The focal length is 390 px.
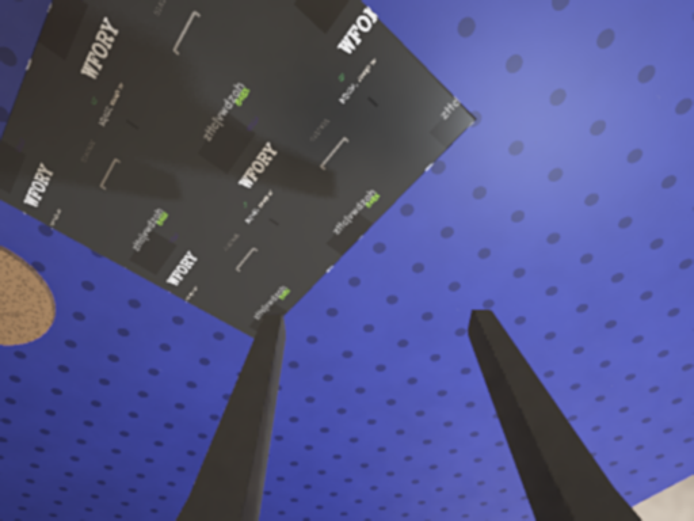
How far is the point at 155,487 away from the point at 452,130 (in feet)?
1.63

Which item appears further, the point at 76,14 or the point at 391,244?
the point at 391,244

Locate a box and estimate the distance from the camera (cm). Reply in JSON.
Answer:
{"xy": [221, 140], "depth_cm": 16.2}

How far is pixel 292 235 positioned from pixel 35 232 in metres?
0.20

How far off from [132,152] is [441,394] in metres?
0.32

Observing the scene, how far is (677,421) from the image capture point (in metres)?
0.40

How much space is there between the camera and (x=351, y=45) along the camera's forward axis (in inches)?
5.67

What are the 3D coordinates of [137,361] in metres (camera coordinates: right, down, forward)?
(-0.180, 0.087, 0.338)

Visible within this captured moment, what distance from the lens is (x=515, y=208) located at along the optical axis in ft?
0.87

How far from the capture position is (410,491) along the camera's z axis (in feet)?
1.51

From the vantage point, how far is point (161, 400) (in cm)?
36.6

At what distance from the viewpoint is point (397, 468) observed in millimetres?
434

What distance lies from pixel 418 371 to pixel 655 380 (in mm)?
222

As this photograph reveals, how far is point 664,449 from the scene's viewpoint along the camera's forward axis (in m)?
0.42

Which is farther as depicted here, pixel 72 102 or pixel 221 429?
pixel 72 102

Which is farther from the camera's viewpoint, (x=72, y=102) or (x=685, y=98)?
(x=685, y=98)

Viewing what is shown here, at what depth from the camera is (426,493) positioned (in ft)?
1.52

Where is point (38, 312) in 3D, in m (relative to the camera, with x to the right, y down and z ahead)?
(-0.237, 0.040, 0.302)
